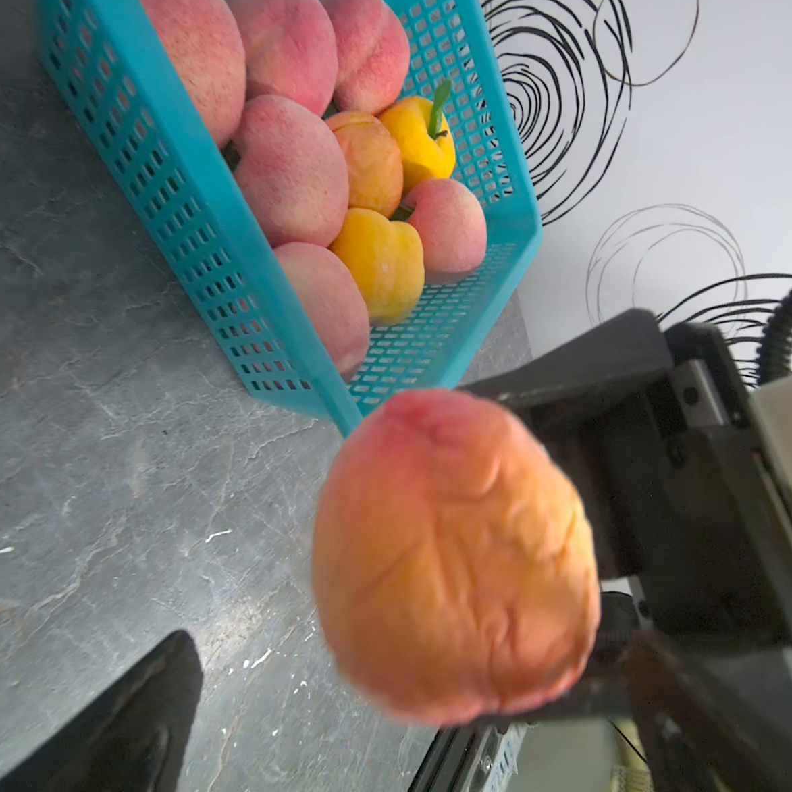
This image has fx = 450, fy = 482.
> Sweeping a sheet leftward across the whole view, which ends up covered first: the pink peach at (291, 171) or the orange peach at (453, 553)?
the orange peach
> To bring the orange-red peach at (287, 30) and the gripper together by moving only the gripper, which way should it go in the camera view: left or right?
left
> If the orange peach at (453, 553) is going to bump into the orange-red peach at (287, 30) by moving sideways, it has to move which way in the picture, left or right?
left
